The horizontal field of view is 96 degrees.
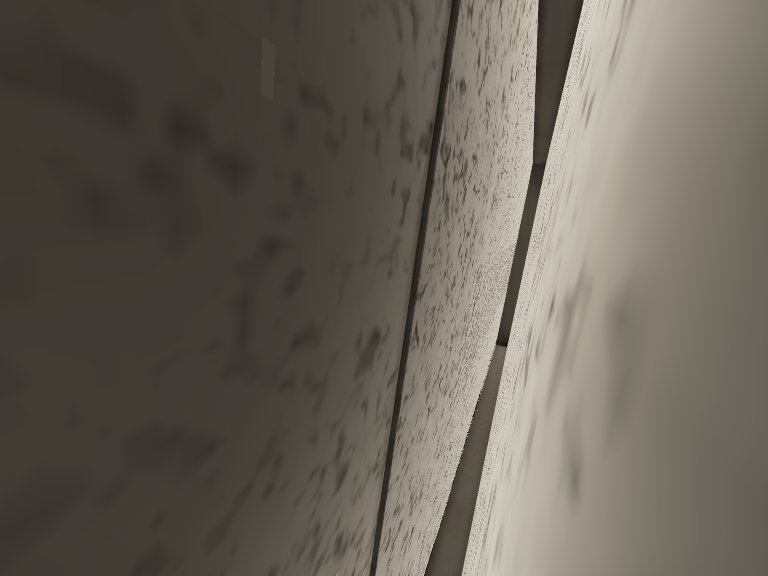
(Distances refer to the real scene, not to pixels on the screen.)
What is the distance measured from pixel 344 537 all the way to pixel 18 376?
1.476 ft

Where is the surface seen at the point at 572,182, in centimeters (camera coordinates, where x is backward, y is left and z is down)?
(-19.5, -10.6, -6.0)

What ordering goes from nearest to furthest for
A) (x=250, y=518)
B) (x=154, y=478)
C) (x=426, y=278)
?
(x=154, y=478), (x=250, y=518), (x=426, y=278)

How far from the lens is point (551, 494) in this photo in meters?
0.08

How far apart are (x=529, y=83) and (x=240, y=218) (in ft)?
6.40

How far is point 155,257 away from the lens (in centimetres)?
14.7

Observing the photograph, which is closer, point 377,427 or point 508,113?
point 377,427

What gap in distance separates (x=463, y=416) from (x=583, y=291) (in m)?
2.02

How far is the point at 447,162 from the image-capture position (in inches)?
20.36

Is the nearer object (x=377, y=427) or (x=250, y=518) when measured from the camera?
(x=250, y=518)

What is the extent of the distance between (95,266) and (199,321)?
0.06 m

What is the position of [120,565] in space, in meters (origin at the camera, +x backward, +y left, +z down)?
(-0.160, 0.122, 0.128)

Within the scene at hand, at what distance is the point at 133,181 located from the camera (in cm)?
13.3

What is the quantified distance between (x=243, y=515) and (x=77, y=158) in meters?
0.24

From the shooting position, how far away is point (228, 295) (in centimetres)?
18.8

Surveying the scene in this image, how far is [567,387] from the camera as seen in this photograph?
88 millimetres

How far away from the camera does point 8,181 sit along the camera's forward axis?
0.334 ft

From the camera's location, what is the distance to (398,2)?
301 millimetres

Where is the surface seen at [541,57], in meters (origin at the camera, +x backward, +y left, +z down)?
(-1.760, -0.804, -1.176)

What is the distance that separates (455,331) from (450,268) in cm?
29.1

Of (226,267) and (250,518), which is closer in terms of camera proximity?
(226,267)

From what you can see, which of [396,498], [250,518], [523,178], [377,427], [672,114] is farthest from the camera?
[523,178]

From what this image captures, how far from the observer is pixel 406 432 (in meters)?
0.62
